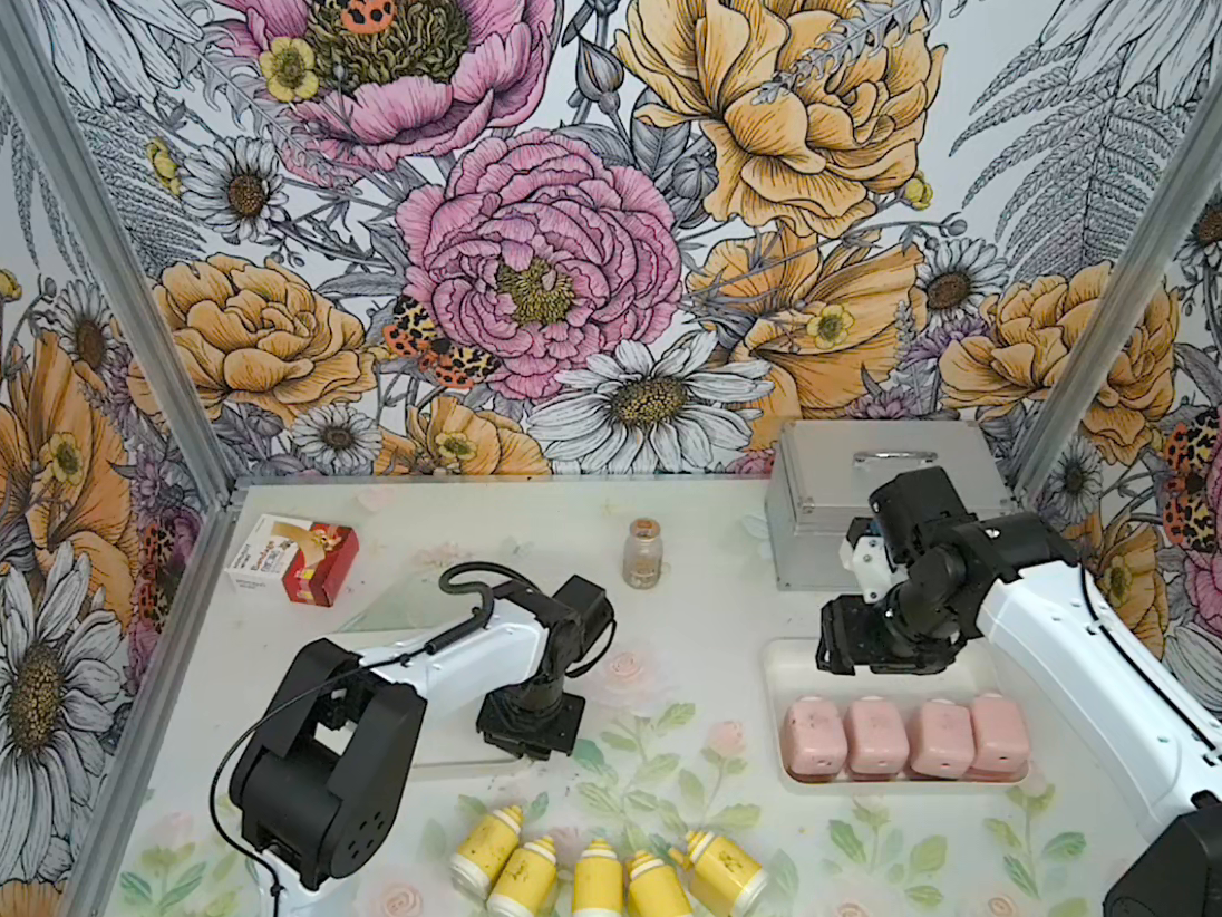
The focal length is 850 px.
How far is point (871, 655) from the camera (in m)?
0.737
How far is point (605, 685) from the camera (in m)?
1.023
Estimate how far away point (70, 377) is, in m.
0.925
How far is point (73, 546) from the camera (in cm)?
92.4
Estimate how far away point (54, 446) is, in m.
0.893
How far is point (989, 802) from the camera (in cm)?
92.8
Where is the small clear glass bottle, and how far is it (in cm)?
(643, 541), 105.5 cm
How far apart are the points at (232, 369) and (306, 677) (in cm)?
73.1
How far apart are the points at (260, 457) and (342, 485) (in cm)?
12.3
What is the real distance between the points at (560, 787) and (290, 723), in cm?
45.5
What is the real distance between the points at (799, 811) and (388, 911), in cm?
44.3
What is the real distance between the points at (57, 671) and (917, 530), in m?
0.868
